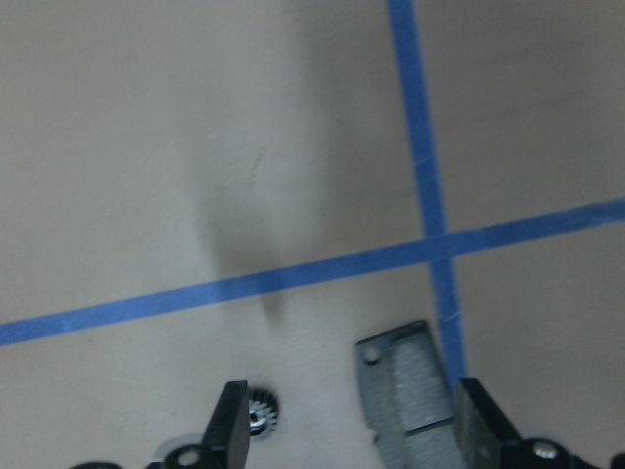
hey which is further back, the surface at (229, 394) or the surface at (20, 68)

the surface at (20, 68)

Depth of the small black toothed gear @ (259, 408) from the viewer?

about 208 mm

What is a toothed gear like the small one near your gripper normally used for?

It is normally used to pass turning motion to another part by meshing with its teeth.

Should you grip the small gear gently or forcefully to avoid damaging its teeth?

Gently

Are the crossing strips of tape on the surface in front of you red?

No, the crossing strips of tape are blue.

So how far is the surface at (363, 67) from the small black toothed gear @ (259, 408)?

about 157 mm

